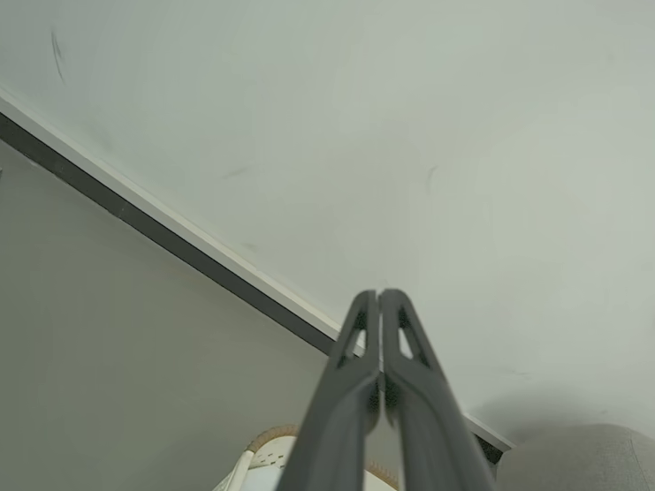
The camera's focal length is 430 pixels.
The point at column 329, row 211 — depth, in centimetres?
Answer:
I'd say 64.4 cm.
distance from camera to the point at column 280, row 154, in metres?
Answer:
Depth: 0.613 m.
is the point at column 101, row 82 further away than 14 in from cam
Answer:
yes
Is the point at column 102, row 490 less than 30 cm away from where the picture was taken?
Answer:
no
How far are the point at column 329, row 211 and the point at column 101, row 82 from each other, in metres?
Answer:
Somewhere around 0.350 m.
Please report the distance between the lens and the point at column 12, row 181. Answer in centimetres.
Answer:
Approximately 65.0 cm.
